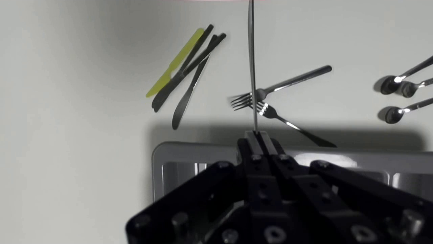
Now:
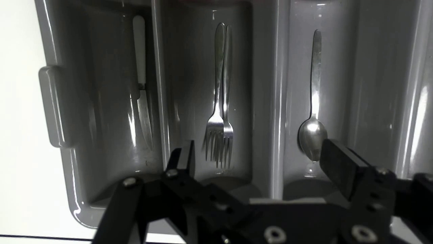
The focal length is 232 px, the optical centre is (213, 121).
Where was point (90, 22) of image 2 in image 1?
[175, 165]
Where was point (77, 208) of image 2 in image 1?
out of view
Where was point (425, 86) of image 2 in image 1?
hidden
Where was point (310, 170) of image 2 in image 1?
out of view
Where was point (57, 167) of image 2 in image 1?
out of view
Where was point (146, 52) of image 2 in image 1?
hidden
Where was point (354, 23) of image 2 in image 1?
hidden
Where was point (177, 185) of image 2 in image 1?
on the gripper
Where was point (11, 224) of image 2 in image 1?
out of view
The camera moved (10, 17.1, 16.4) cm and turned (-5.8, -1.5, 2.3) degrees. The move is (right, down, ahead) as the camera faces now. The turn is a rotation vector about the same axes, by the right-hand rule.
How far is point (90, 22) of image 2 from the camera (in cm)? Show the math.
Match in image 1: (175, 165)
Lens distortion: small
With the camera's turn undone = (175, 165) rotated by (5.8, 1.5, -2.3) degrees = (183, 142)
Parallax in y = 142 - 22 = 120 px
Pixels from centre = 142 - 121 = 21 px
Depth = (focal length · move down - pixels from centre · move ahead) / parallax = (232 · 17.1 - 21 · 16.4) / 120 = (3967.2 - 344.4) / 120 = 3622.8 / 120 = 30.2 cm
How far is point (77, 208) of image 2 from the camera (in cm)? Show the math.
Match in image 1: out of view, so can't triangulate
Estimated depth ≈ 30.1 cm
